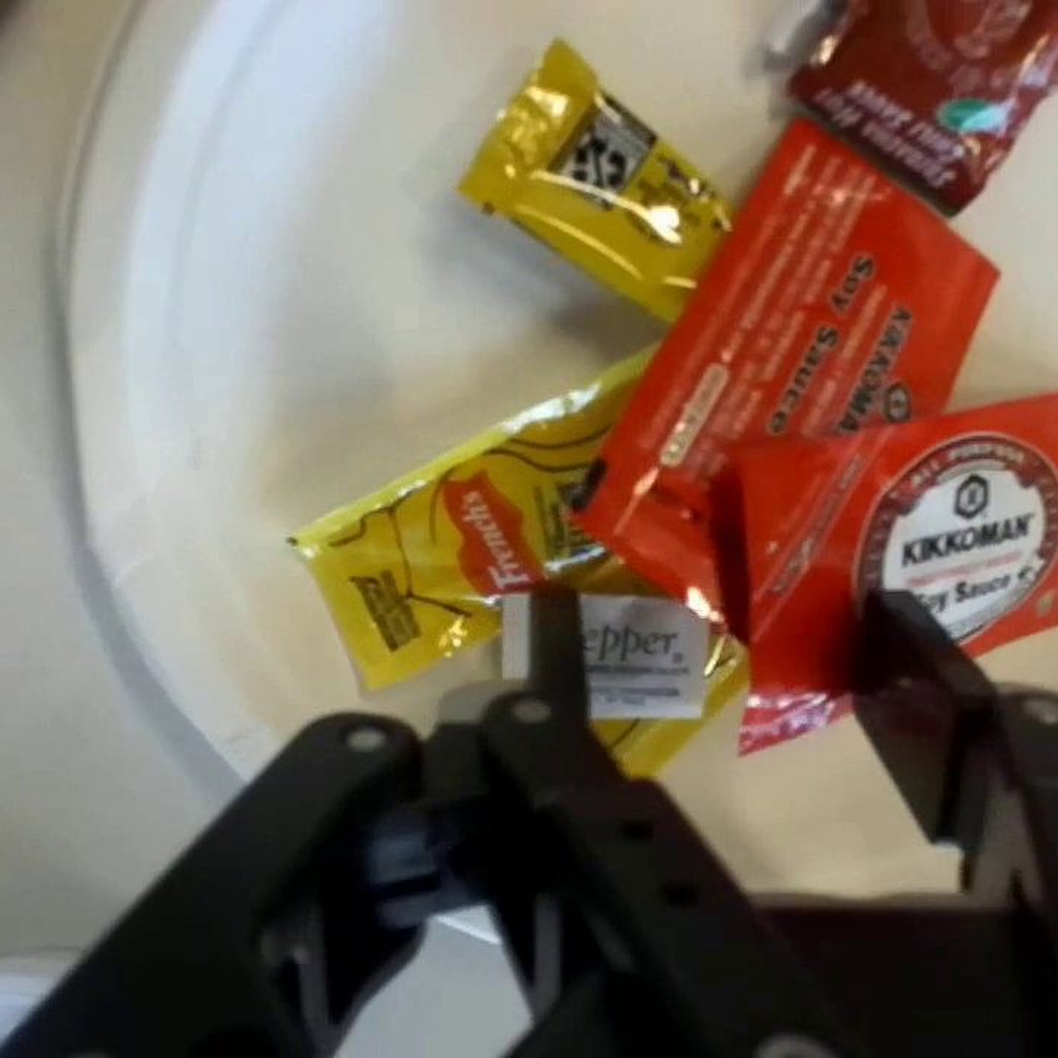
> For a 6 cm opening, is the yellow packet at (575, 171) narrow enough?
Yes.
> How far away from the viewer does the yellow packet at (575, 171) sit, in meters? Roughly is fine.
0.17 m or so.
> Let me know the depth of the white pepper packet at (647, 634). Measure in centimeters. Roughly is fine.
Estimated at 19 cm.
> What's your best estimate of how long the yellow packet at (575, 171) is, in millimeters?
It's about 39 mm long.
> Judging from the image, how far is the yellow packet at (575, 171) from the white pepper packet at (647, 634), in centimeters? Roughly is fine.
approx 8 cm
